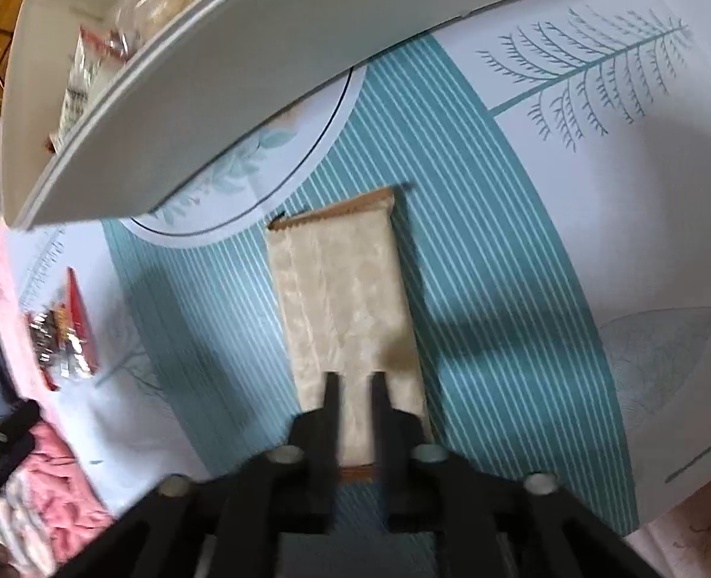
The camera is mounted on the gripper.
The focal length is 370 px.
The range from the camera to the point at (406,69) is 14.7 centimeters.
By my estimate, the point at (513,264) is 14.4 centimeters from the camera.
Measured point to point, the point at (463,89) and the point at (597,210) are 7.9 centimeters apart.
